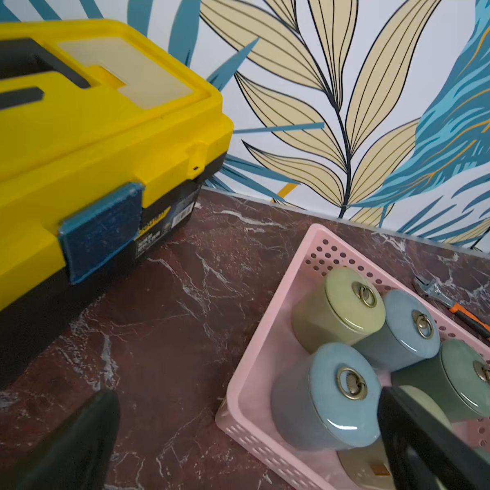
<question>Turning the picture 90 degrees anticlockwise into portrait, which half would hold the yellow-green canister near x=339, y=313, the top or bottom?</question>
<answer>Top</answer>
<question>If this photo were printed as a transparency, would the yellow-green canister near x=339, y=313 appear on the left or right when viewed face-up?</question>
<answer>Right</answer>
